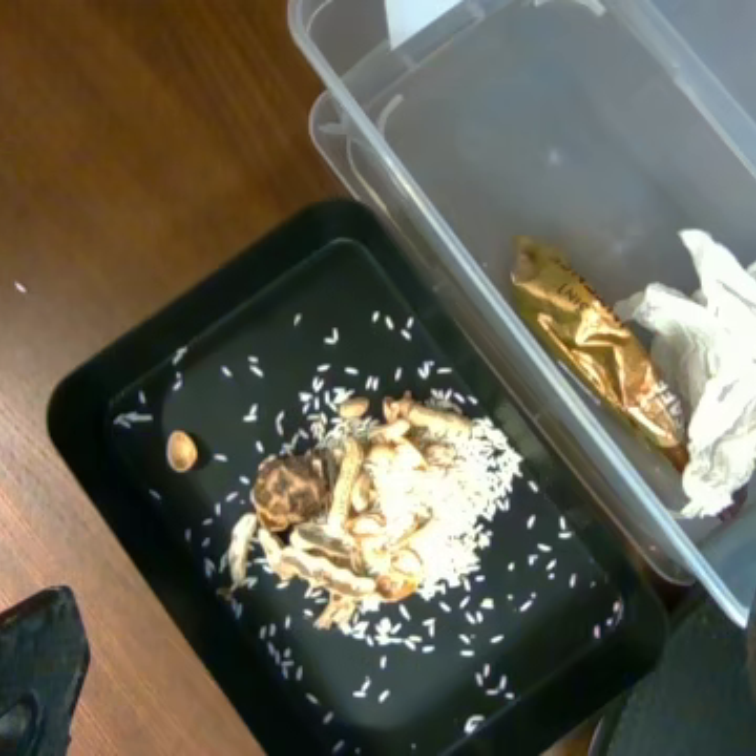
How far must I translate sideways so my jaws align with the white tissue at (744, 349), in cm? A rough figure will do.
15 centimeters to the right
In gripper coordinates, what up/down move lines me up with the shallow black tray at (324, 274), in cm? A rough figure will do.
4 centimeters down
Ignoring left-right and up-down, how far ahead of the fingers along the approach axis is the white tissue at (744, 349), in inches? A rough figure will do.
9 inches
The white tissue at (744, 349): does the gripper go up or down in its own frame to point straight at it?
down
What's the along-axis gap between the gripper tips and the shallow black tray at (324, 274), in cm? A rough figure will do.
28 centimeters
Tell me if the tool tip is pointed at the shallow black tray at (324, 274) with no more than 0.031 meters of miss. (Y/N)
N
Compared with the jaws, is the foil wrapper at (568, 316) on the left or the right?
right
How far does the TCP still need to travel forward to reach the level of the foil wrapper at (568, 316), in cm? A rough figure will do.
24 centimeters
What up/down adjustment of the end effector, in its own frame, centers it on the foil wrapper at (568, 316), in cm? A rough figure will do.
5 centimeters down
